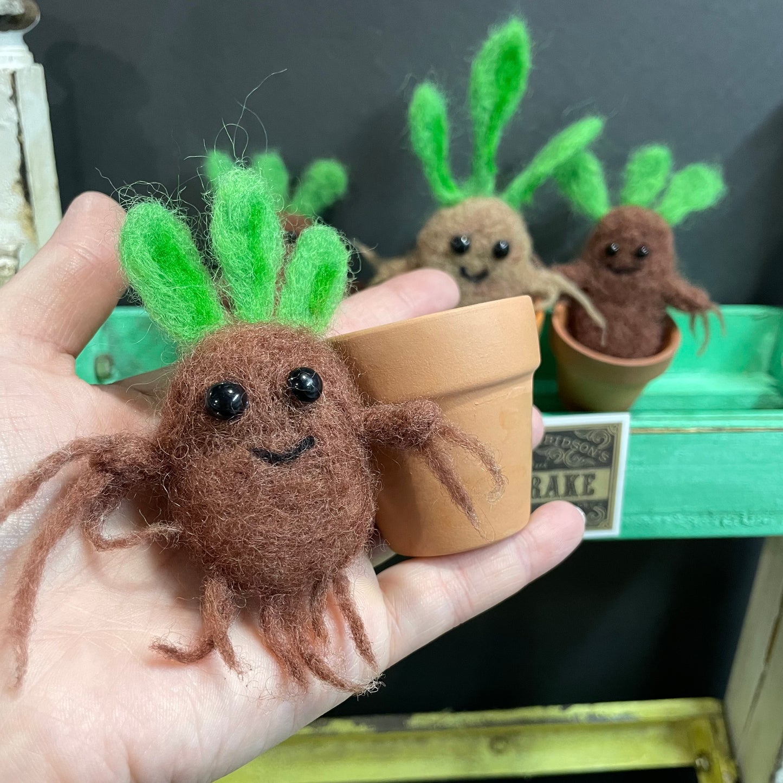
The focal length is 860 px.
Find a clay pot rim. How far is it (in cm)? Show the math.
Pixel: (430, 316)
Opposite edges: (328, 338), (529, 297)
Apparent span = √((529 − 328)² + (338 − 297)²) = 205 px
Real span ≈ 4.7 cm
Distance from the camera = focal length × real span ÷ apparent span = 860 × 4.7 ÷ 205 = 19.7 cm
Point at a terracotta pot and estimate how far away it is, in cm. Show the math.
Pixel: (470, 399)
Opposite edges: (446, 552), (460, 308)
Apparent span = √((460 − 446)² + (552 − 308)²) = 244 px
Real span ≈ 6.0 cm
Distance from the camera = focal length × real span ÷ apparent span = 860 × 6.0 ÷ 244 = 21.1 cm
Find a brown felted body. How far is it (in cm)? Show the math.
Pixel: (261, 493)
Opposite edges: (243, 327), (292, 594)
Apparent span = √((292 − 243)² + (594 − 327)²) = 271 px
Real span ≈ 6.1 cm
Distance from the camera = focal length × real span ÷ apparent span = 860 × 6.1 ÷ 271 = 19.4 cm
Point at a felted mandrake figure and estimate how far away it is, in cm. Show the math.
Pixel: (475, 202)
Opposite edges: (482, 301), (494, 31)
Apparent span = √((494 − 482)² + (301 − 31)²) = 270 px
Real span ≈ 8.5 cm
Distance from the camera = focal length × real span ÷ apparent span = 860 × 8.5 ÷ 270 = 27.1 cm
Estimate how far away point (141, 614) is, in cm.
20.9
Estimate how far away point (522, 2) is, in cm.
28.2
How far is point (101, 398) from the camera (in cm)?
22.4
